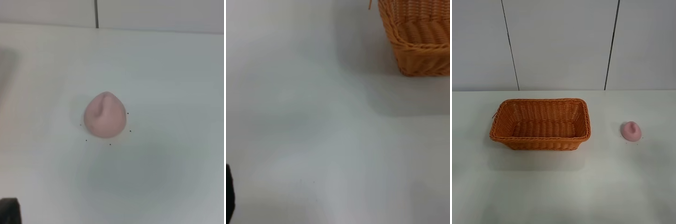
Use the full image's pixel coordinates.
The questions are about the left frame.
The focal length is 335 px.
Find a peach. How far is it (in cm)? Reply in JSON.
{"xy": [105, 114], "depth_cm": 46.1}
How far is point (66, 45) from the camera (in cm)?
63.3
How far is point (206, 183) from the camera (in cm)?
43.1
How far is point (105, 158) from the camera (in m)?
0.46
